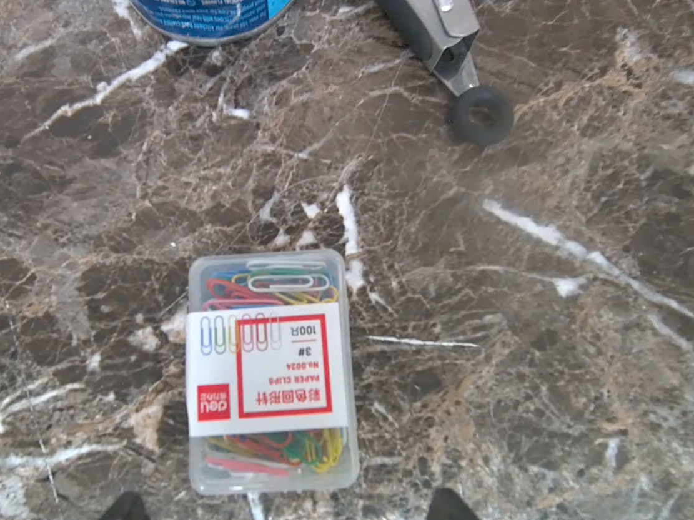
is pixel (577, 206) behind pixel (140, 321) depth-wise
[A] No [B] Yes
[B] Yes
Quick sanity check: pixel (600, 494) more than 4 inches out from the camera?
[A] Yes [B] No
[A] Yes
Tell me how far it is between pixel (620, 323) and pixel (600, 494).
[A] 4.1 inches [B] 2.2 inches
[B] 2.2 inches
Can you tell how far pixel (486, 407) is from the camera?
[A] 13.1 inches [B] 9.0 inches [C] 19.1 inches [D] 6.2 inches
[D] 6.2 inches
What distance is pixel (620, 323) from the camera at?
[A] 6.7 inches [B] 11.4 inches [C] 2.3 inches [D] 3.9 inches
[A] 6.7 inches
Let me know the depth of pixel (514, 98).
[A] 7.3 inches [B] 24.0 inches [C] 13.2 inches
[A] 7.3 inches
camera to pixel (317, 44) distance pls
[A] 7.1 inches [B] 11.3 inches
[A] 7.1 inches
